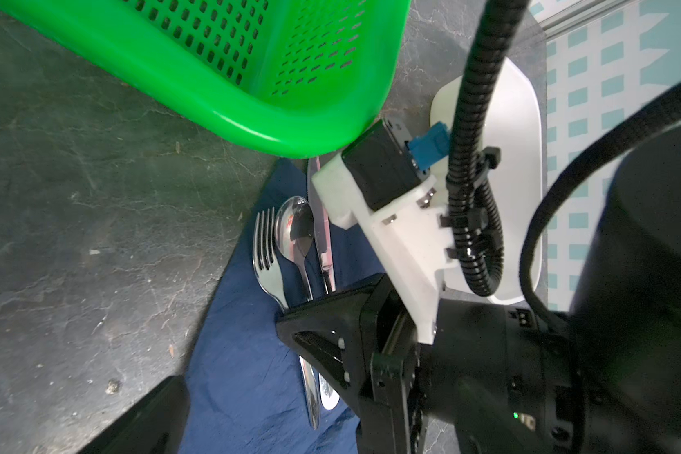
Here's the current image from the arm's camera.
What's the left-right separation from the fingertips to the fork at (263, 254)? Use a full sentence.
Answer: I need to move sideways to line up with the fork at (263, 254), and the move is 3.7 centimeters to the left.
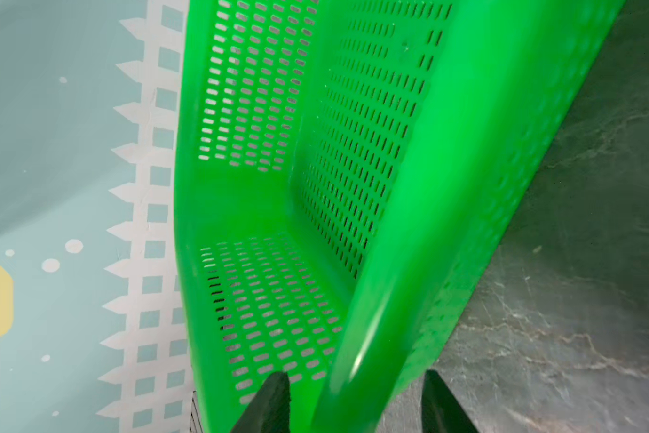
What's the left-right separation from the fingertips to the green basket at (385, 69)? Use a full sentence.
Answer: I need to move sideways to line up with the green basket at (385, 69), and the move is 2.2 centimeters to the right.
